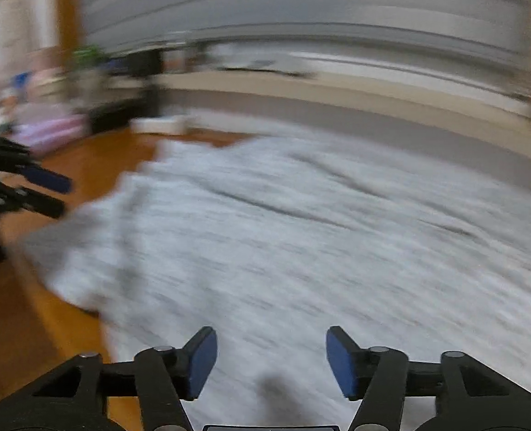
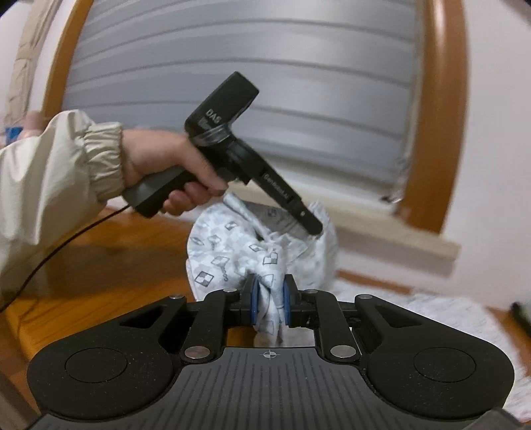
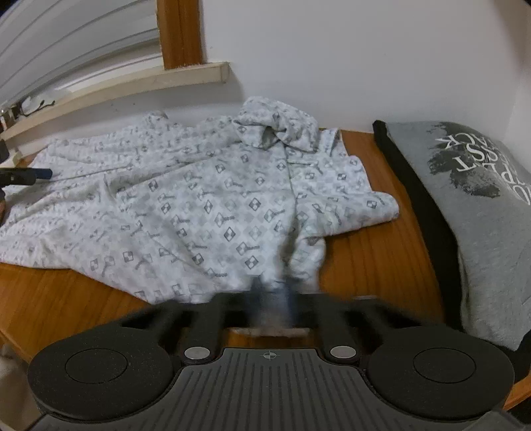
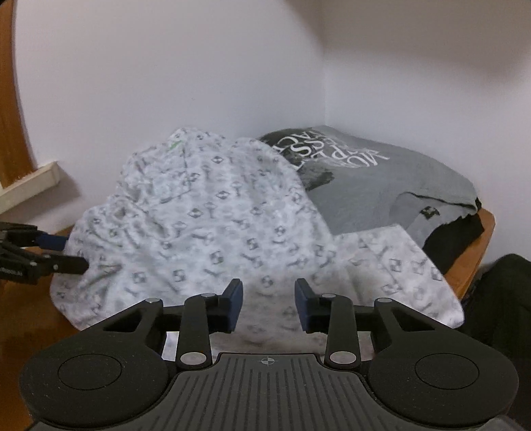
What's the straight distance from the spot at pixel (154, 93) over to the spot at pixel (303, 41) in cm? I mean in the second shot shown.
43.7 centimeters
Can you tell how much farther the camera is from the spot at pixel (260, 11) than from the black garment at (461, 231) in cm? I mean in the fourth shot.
11.4 centimeters
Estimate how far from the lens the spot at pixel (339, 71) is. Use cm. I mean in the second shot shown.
43.6 centimeters
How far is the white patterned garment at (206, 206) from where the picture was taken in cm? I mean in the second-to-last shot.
22.4 centimeters
